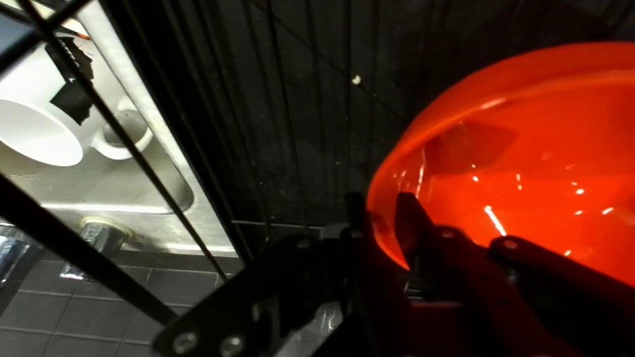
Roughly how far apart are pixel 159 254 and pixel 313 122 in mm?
328

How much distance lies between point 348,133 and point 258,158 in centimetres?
6.0

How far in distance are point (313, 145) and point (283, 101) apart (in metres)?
0.035

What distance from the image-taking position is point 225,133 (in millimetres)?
210

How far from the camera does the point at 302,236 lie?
0.120 metres

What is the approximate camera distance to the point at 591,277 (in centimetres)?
10.3

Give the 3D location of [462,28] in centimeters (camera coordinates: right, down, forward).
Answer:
(5.7, -6.0, 14.4)

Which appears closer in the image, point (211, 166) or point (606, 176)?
point (606, 176)

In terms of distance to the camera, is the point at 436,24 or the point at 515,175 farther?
the point at 515,175

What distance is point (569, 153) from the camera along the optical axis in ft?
0.536

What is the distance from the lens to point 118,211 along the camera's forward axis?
0.365m

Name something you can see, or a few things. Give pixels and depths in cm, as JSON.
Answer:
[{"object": "orange bowl", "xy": [536, 163], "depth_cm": 17.2}]

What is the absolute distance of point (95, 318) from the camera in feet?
1.494

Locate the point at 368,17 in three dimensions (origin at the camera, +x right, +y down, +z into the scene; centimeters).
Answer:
(2.0, -6.4, 14.4)

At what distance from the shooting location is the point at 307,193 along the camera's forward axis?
0.802 ft

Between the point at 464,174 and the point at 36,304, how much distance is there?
1.787 feet

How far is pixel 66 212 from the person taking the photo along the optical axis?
38.2 centimetres

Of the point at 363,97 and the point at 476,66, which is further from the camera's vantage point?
the point at 363,97
